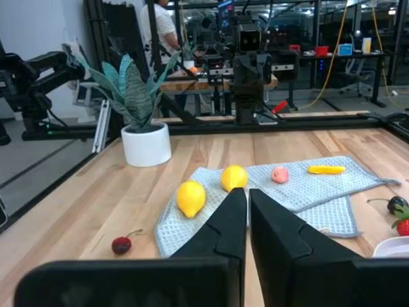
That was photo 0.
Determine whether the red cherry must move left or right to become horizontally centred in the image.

right

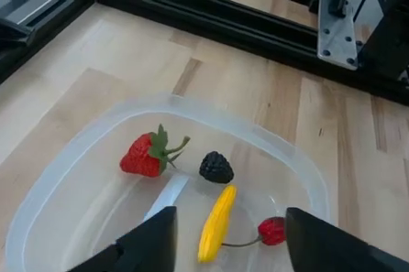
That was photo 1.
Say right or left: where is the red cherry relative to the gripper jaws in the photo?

right

